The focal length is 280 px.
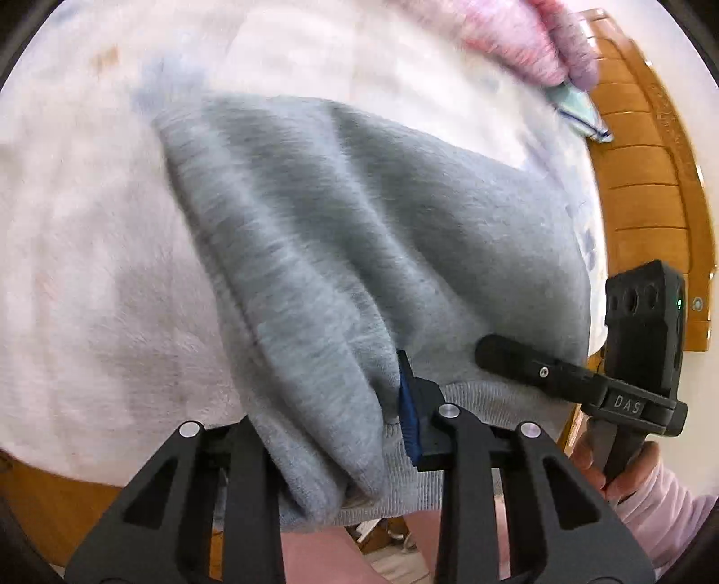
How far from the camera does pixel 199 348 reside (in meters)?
0.227

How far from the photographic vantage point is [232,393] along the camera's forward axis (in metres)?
0.232

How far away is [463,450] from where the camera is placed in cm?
6.0

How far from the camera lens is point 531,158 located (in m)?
0.578

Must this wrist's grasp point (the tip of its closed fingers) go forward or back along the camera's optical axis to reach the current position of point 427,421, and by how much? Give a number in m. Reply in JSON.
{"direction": "back", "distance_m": 0.055}

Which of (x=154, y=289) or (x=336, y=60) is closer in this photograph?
(x=154, y=289)

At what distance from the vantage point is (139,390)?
19.4 cm

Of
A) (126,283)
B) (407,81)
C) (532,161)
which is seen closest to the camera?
(126,283)

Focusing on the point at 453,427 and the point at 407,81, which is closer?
the point at 453,427

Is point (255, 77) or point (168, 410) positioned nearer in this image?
point (168, 410)

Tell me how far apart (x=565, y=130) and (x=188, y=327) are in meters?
1.344

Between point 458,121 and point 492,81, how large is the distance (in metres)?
0.314

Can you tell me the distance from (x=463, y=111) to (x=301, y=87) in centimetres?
33.3

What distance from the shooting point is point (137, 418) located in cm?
18.9

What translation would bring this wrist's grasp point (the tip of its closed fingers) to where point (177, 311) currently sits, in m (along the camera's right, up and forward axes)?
(-0.172, 0.015, 0.090)

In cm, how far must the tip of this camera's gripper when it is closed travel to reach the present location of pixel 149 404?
23.0

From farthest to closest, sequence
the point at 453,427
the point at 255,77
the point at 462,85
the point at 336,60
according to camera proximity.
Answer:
the point at 462,85, the point at 336,60, the point at 255,77, the point at 453,427

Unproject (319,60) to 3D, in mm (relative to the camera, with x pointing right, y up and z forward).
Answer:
(-56, 319, 284)

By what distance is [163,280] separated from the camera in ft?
0.699

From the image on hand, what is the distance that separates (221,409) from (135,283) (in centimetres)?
14.8

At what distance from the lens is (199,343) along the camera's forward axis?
227mm

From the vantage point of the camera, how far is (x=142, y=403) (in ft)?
0.634

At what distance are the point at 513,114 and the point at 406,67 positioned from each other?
39.8 cm

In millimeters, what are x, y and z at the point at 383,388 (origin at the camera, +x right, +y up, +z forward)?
(9, -36, 96)

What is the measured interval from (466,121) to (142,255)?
552 millimetres

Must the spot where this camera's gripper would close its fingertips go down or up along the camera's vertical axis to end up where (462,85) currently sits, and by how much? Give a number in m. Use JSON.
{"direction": "up", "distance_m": 0.474}

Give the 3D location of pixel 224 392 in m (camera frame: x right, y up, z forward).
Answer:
(-0.130, -0.098, 0.229)
